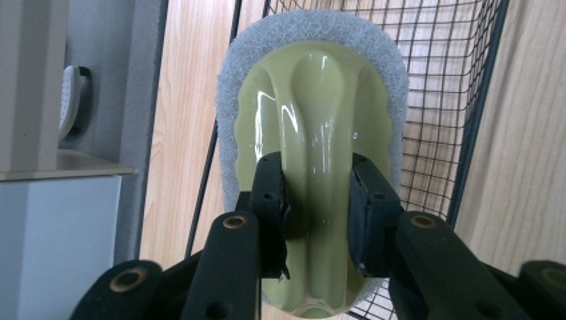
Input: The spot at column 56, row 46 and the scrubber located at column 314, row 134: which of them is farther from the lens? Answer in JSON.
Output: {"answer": "spot at column 56, row 46"}
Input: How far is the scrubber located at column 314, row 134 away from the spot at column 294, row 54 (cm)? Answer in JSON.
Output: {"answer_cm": 2.6}
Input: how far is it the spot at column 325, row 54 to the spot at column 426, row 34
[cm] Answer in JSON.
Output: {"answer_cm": 18.3}
